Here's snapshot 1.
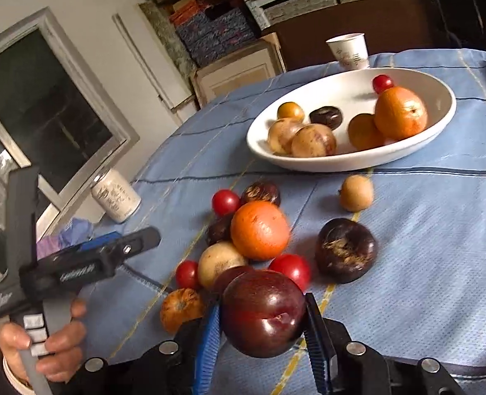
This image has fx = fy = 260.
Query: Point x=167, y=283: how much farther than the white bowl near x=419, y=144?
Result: 69 millimeters more distance.
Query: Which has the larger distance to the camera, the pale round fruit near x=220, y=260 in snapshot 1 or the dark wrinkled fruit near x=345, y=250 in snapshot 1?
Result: Probably the pale round fruit.
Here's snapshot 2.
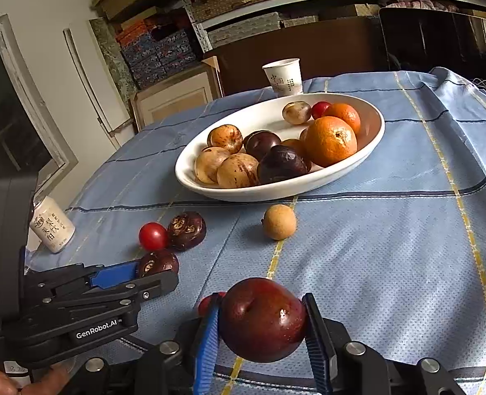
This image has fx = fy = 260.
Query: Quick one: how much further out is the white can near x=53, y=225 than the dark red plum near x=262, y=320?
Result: About 239 millimeters further away.
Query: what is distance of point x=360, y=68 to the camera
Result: Somewhere near 1034 millimeters.
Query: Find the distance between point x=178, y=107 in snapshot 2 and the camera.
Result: Maybe 1427 millimeters.
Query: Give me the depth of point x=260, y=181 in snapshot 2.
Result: Depth: 228 millimeters.
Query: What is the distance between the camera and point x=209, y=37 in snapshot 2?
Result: Roughly 1240 millimeters from the viewpoint.
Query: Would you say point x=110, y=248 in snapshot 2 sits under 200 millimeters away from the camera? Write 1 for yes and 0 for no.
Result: 0
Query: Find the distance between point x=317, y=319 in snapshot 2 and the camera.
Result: 91 millimeters.
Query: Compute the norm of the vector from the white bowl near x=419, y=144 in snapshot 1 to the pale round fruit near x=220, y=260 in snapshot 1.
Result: Around 187 millimeters, point to point.
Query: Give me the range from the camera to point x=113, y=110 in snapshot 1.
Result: Around 1327 millimeters.
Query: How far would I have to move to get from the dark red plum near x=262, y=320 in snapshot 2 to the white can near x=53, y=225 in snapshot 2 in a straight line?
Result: Close to 401 millimeters.
